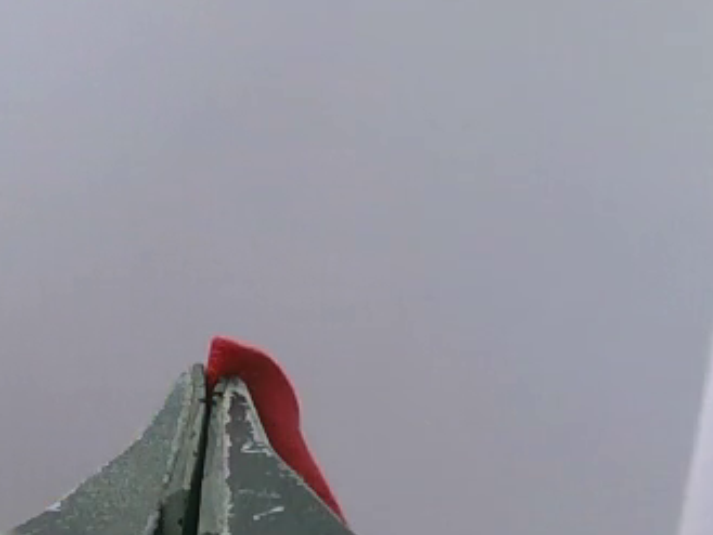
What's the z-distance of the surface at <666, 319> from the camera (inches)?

41.7 in

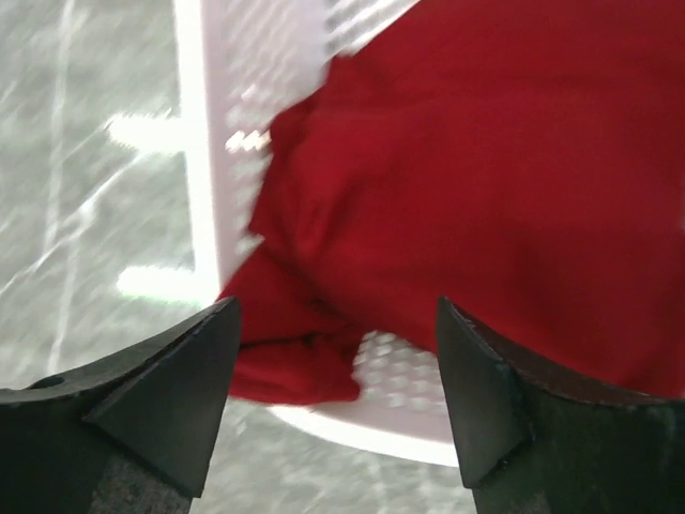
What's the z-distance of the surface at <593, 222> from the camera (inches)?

6.5 in

